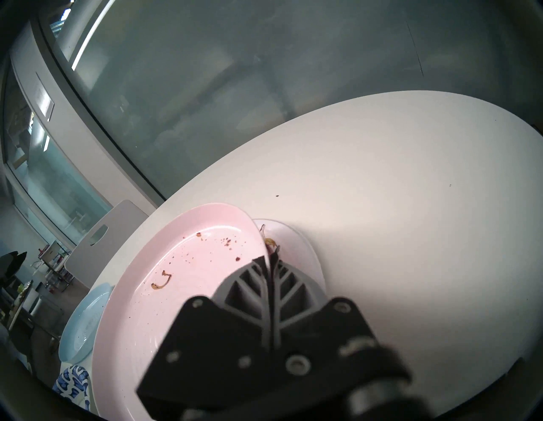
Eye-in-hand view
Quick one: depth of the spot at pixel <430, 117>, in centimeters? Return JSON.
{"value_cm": 26.4}
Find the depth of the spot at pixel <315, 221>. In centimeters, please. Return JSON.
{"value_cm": 23.6}
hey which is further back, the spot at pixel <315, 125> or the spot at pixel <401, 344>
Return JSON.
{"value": "spot at pixel <315, 125>"}
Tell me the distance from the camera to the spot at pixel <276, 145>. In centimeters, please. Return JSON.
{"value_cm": 51.2}
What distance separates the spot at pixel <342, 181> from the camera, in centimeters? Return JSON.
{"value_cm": 26.5}
